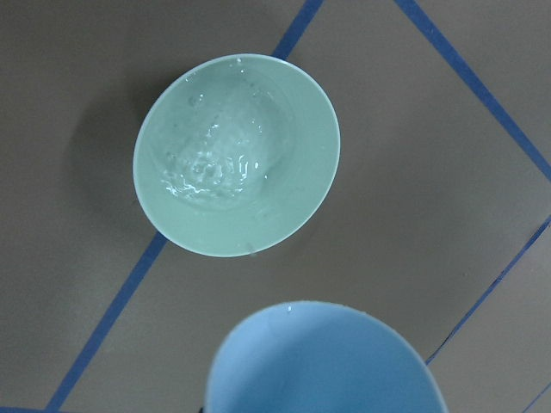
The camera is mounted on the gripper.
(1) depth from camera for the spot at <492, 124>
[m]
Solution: 0.347 metres
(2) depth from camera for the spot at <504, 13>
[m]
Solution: 0.298 metres
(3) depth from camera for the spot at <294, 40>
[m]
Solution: 0.248 metres
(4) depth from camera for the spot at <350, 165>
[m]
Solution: 0.309 metres
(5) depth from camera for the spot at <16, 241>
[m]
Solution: 0.238 metres
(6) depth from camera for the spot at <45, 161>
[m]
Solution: 0.224 metres
